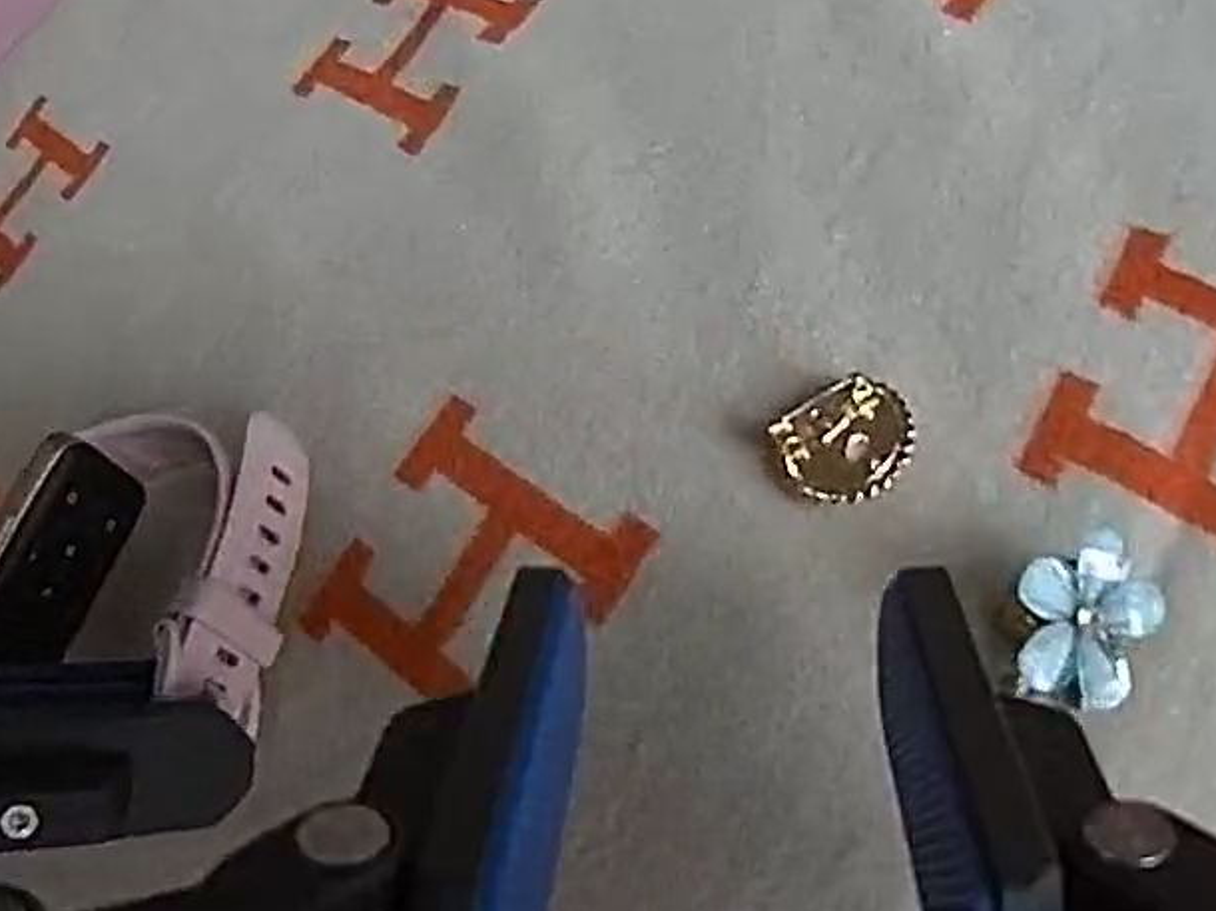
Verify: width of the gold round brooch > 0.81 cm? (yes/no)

Yes.

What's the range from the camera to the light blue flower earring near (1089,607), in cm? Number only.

13.5

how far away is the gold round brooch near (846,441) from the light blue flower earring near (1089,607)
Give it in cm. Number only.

4.4

